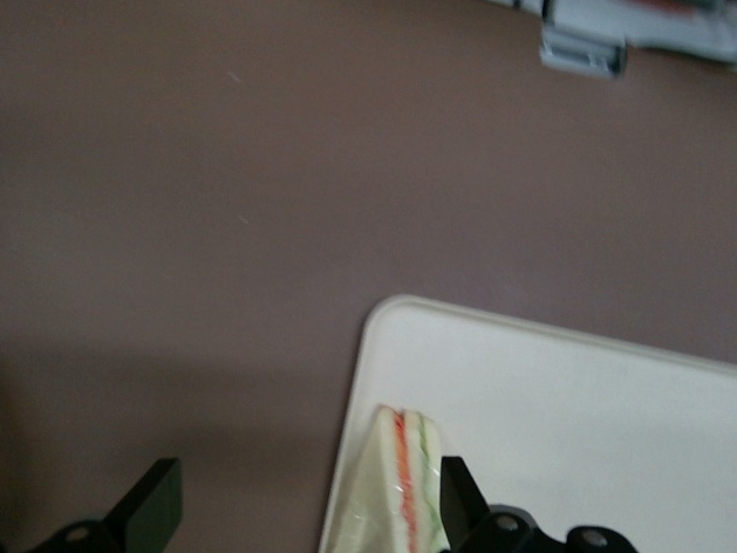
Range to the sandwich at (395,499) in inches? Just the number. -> 12.7
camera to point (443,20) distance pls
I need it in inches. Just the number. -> 16.1
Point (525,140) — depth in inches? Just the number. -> 15.9
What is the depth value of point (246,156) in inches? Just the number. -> 14.6
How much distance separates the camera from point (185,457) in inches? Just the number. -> 13.0
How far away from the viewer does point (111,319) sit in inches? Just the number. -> 13.3
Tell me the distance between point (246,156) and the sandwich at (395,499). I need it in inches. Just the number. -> 11.3
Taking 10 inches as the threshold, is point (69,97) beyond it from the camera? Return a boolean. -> true
